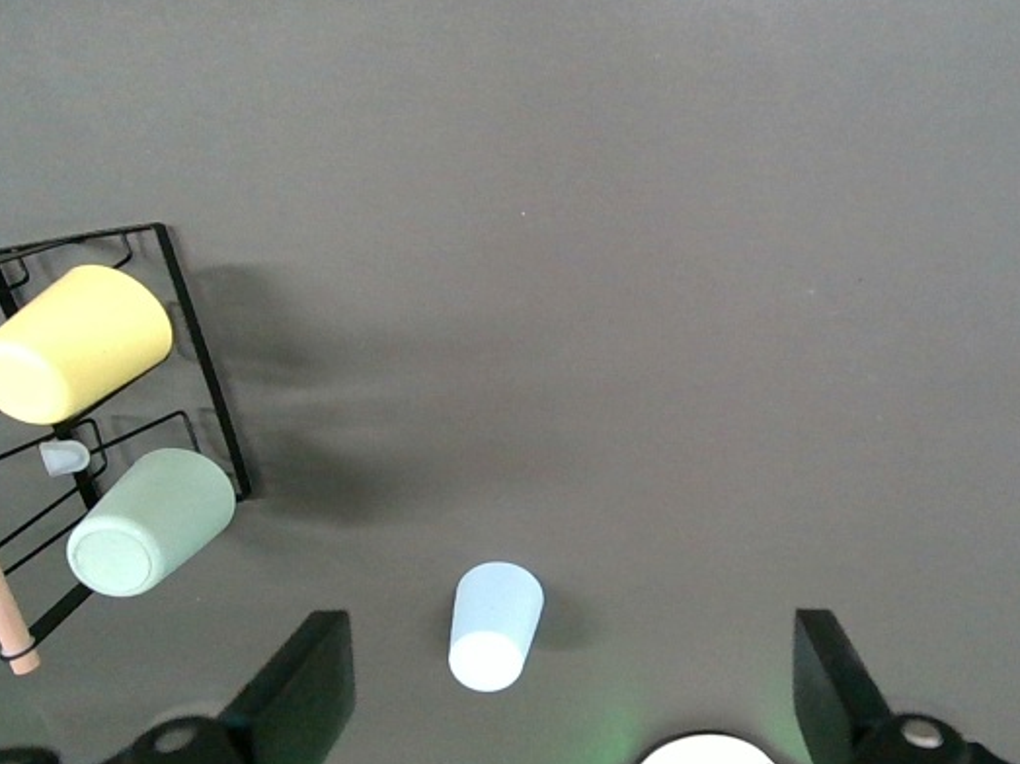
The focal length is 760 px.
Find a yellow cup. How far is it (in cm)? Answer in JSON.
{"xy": [98, 328], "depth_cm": 45.4}
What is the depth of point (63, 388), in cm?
43.0
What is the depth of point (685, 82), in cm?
51.9
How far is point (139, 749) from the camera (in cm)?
10.4
